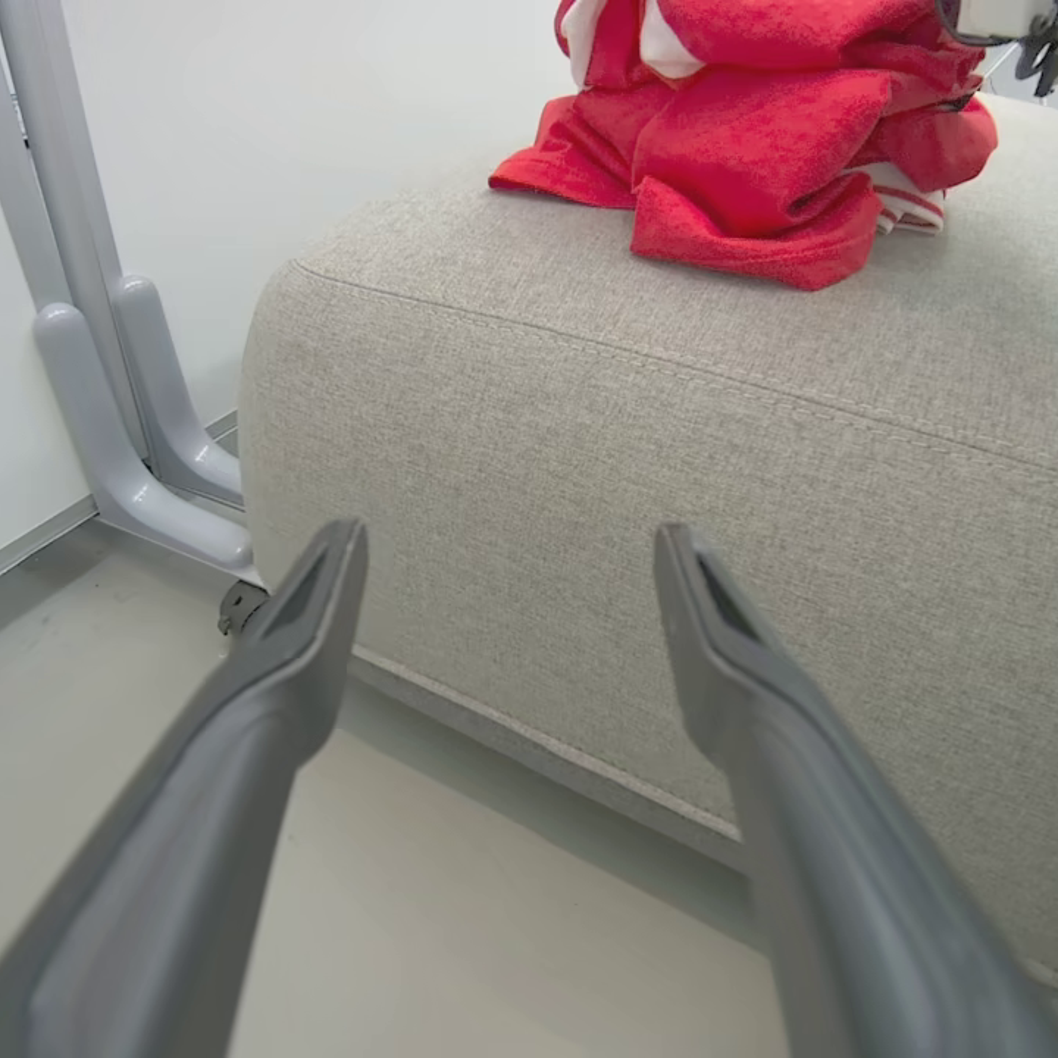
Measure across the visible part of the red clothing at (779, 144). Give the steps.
Physical size: about 19.7 cm
Opposite edges: (534, 144), (994, 144)
Size in the image = 994 - 534 = 460 px
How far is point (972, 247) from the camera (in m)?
0.304
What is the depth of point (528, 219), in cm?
33.8
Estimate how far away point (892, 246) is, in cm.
30.4
